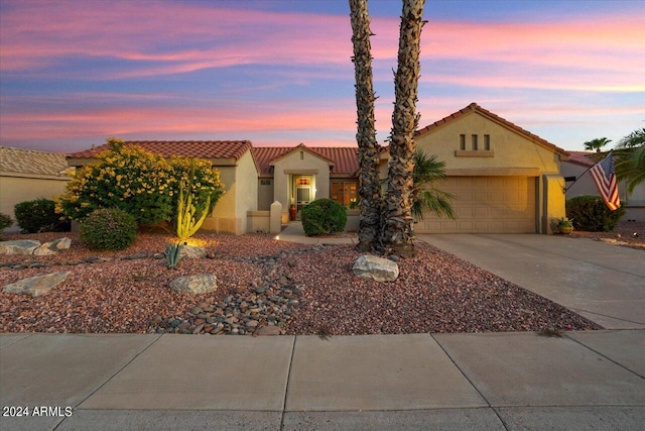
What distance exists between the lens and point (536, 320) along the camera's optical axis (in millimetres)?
5129

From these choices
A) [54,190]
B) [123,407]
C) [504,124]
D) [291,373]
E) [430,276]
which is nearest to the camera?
[123,407]

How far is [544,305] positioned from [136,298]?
616cm

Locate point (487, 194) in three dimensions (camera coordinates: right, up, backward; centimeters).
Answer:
(673, 86, -1521)

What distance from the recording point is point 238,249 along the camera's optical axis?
34.6ft

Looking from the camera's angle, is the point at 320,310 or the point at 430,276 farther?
the point at 430,276

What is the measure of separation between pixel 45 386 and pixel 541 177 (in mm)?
16629

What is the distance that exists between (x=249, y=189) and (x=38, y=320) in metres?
11.6

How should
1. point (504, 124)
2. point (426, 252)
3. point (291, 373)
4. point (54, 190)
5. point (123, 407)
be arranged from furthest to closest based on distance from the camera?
1. point (54, 190)
2. point (504, 124)
3. point (426, 252)
4. point (291, 373)
5. point (123, 407)

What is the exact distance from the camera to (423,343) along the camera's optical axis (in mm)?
4438

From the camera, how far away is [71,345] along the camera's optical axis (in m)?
4.40

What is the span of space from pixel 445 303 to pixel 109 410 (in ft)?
14.5

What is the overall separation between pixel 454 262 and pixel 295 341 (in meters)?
4.46

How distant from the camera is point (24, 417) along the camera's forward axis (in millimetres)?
3023

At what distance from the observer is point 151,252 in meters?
9.54

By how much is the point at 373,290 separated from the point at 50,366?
4219 millimetres

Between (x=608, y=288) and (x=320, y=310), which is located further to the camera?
(x=608, y=288)

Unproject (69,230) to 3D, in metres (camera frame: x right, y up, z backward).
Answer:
(-9.71, -0.58, -14.27)

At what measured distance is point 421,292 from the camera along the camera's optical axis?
5969 mm

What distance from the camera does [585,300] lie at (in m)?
6.02

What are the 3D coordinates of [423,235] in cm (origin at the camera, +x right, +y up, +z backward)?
(393, -78, -1447)

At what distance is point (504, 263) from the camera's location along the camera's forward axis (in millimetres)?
8734

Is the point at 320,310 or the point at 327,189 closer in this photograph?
the point at 320,310
